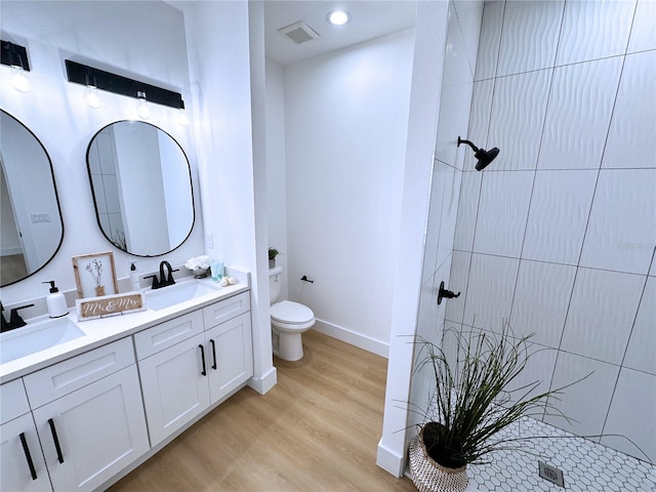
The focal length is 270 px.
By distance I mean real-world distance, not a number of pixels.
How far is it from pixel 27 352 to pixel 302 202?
2.06 meters

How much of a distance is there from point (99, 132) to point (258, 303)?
1.39m

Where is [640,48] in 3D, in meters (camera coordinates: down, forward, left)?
(-0.90, 1.21, -1.42)

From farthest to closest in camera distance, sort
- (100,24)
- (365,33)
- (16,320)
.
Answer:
(365,33)
(100,24)
(16,320)

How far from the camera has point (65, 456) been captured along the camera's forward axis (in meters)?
1.11

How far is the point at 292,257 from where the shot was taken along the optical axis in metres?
2.88

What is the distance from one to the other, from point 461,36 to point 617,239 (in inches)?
49.6

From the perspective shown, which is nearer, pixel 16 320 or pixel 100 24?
pixel 16 320

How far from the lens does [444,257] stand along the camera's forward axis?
1560 mm

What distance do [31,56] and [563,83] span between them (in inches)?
105

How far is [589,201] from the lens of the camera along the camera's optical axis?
4.54 feet

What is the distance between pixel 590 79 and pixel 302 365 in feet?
8.47

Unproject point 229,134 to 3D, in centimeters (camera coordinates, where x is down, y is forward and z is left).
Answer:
(-73, 174, 65)

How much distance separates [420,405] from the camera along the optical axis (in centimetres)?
151

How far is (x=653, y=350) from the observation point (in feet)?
4.39

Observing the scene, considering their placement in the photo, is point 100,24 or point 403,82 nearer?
point 100,24

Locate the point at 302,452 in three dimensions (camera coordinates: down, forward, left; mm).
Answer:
(1190, 1533, 145)

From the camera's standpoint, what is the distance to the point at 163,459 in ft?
4.86

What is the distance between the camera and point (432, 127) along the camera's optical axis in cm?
103

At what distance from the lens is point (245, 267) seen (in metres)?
1.87

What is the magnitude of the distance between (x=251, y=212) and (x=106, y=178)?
2.83 ft

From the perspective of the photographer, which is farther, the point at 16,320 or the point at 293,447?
the point at 293,447

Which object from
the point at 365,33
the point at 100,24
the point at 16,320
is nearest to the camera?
the point at 16,320
